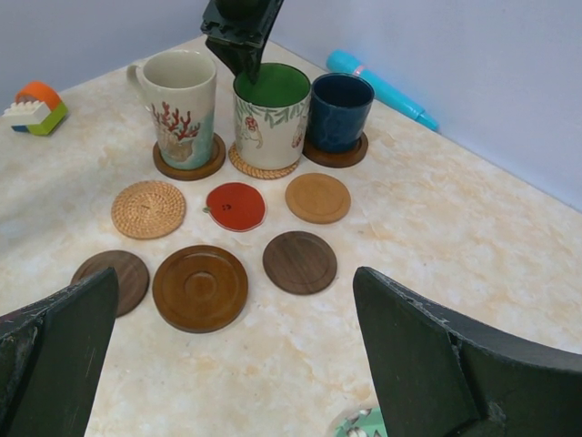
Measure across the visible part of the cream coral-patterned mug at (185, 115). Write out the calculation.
Actual size ≈ 17.2 cm
Edge pixels: (165, 51), (205, 175)
Size in pixels = √((205 − 165)² + (175 − 51)²) = 130 px
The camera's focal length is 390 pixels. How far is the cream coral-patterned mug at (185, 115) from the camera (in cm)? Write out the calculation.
Distance from the camera = focal length × actual size ÷ size in pixels = 390 × 17.2 ÷ 130 = 51.6 cm
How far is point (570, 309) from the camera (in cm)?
45.5
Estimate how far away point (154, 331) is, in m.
0.425
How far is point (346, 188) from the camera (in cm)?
55.9
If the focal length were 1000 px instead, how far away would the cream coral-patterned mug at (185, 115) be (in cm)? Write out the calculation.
Distance from the camera = focal length × actual size ÷ size in pixels = 1000 × 17.2 ÷ 130 = 132.3 cm
